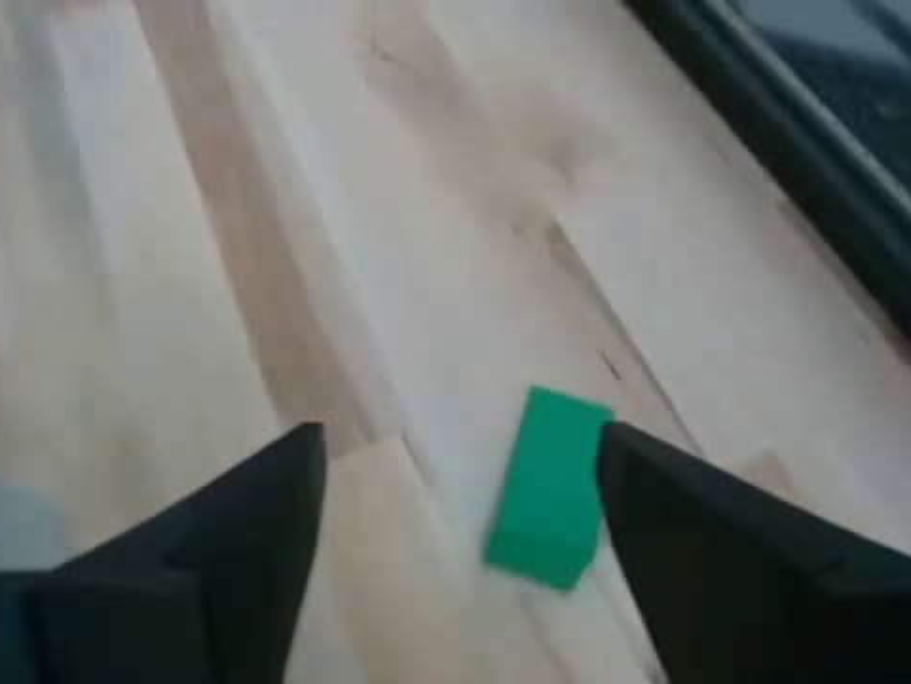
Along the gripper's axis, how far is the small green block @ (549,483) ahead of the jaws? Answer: 7.0 centimetres in the pointing direction.
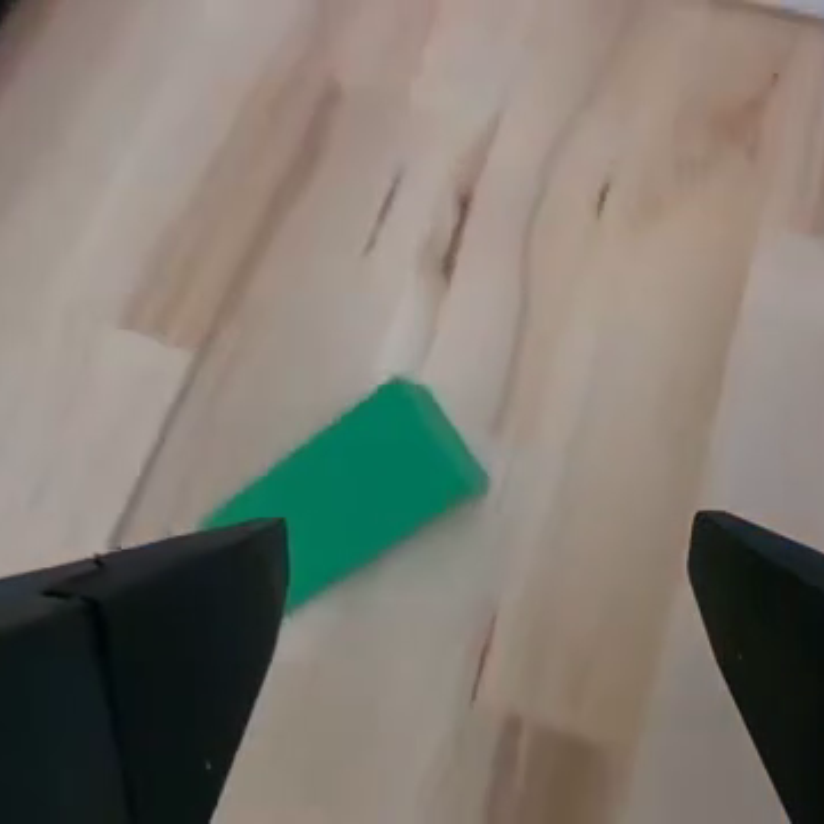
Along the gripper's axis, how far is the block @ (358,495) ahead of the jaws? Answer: 5.7 centimetres in the pointing direction.
